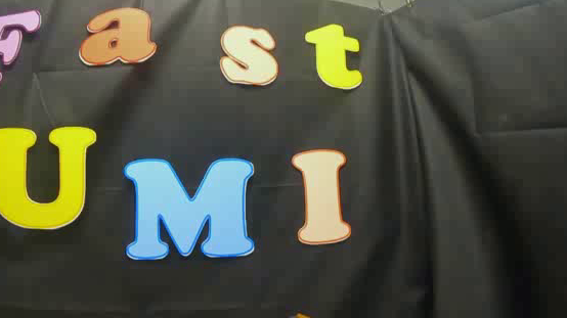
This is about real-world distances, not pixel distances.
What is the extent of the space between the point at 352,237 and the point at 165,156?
0.611 m

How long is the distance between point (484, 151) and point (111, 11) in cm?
121.4

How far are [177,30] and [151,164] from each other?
0.498m

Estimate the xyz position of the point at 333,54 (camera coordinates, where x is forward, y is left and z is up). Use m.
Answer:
(1.132, -0.193, 0.423)

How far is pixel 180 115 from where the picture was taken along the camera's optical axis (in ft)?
2.856

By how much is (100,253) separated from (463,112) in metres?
1.151

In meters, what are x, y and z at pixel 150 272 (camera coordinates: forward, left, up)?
(0.767, 0.339, -0.340)

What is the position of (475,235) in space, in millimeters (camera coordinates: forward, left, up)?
(811, -566, -225)

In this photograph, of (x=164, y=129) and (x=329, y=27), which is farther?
(x=329, y=27)

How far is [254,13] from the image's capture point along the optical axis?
1.078m

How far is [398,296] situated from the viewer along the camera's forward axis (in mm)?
903

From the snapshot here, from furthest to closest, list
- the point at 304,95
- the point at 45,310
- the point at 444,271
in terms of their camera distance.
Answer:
1. the point at 304,95
2. the point at 444,271
3. the point at 45,310

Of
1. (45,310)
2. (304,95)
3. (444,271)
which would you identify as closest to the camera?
(45,310)

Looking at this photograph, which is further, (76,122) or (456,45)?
(456,45)

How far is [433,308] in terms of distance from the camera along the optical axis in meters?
0.826

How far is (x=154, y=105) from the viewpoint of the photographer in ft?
2.776

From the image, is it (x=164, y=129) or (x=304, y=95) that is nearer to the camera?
(x=164, y=129)

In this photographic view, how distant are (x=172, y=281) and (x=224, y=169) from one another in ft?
1.243

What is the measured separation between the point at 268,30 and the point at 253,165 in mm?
552

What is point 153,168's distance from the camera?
0.818 meters

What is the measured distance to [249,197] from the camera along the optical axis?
90.3cm

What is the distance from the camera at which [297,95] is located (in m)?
1.032

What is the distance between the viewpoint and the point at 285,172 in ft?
3.133
